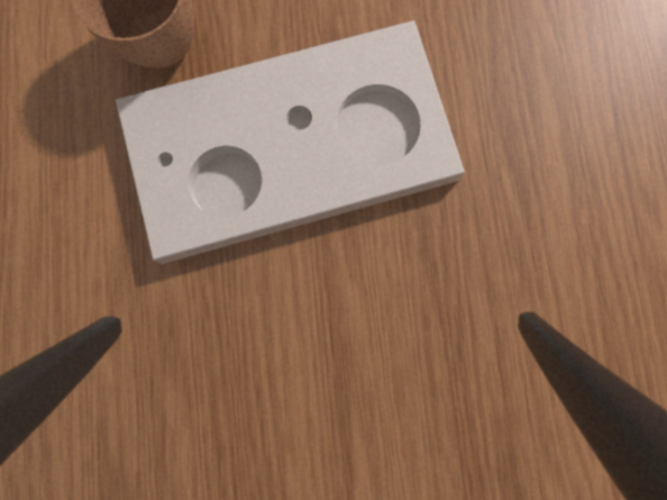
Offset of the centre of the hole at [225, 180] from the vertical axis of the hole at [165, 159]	3 cm
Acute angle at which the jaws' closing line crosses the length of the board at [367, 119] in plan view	16°
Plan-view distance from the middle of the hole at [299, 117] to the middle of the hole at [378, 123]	4 cm
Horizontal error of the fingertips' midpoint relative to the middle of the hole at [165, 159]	11 cm
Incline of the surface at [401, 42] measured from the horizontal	0°
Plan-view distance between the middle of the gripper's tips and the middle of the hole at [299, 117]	10 cm
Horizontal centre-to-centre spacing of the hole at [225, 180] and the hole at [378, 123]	7 cm
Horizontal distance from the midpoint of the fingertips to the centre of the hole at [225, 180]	9 cm
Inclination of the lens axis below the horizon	80°
